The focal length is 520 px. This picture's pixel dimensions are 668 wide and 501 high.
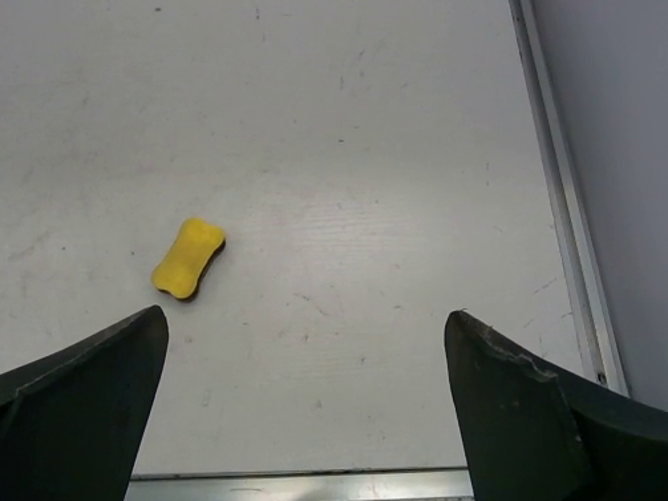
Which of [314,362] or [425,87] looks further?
[425,87]

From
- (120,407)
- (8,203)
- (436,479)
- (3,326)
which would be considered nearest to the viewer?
(120,407)

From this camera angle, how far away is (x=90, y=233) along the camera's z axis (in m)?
0.48

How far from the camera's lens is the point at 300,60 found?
1.807 feet

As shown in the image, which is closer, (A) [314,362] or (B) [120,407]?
(B) [120,407]

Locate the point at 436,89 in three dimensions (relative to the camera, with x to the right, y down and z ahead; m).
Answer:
(0.104, -0.164, 0.536)

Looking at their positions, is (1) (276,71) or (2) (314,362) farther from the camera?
(1) (276,71)

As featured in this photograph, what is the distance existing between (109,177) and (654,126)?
477 mm

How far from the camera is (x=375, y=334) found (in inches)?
17.42

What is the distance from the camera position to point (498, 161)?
50.4 centimetres

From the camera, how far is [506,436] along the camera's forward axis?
0.10 meters

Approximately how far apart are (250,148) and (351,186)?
10.7 cm

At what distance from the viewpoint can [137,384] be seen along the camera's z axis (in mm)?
127

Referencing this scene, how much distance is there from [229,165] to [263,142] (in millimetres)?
41

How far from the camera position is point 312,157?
50.7 cm

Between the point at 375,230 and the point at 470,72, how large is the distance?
0.21 metres

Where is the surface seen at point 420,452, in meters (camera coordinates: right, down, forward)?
(0.068, 0.160, 0.408)

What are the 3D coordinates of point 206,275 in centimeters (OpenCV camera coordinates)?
(-11.4, 2.3, 46.3)

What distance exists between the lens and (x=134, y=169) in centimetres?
50.4

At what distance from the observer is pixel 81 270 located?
466mm

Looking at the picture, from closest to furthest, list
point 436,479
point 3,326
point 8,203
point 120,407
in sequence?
point 120,407 < point 436,479 < point 3,326 < point 8,203

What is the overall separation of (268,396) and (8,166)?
34.6cm

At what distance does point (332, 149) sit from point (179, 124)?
0.16 metres
